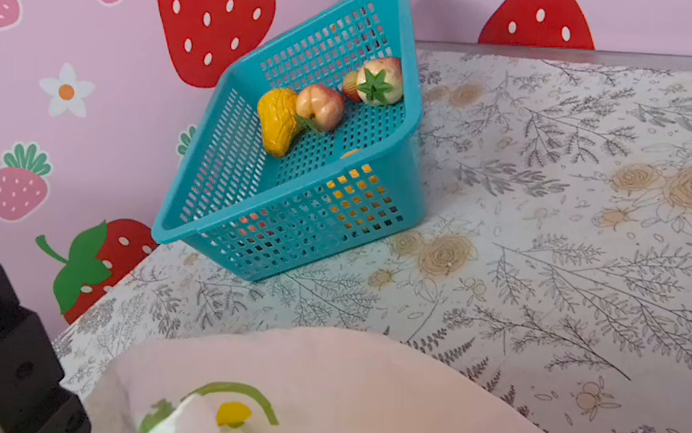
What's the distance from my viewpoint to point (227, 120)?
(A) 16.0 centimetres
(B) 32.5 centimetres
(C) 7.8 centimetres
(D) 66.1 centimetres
(D)
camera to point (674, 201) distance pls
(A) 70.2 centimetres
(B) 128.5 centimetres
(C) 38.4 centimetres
(C)
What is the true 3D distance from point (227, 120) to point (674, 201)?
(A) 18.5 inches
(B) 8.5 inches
(A)
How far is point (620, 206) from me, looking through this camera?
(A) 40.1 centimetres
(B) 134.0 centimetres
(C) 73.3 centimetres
(A)
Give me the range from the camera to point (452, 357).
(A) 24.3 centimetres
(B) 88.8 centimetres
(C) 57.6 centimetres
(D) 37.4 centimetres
(D)
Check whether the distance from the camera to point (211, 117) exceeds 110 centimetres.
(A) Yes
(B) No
(B)
